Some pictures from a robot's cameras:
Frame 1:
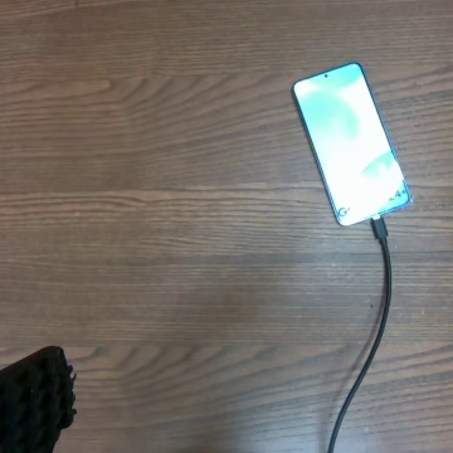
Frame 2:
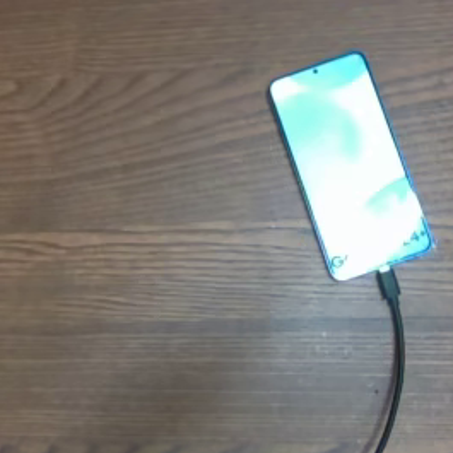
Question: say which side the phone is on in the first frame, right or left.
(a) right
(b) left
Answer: (a)

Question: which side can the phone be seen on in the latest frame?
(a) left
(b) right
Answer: (b)

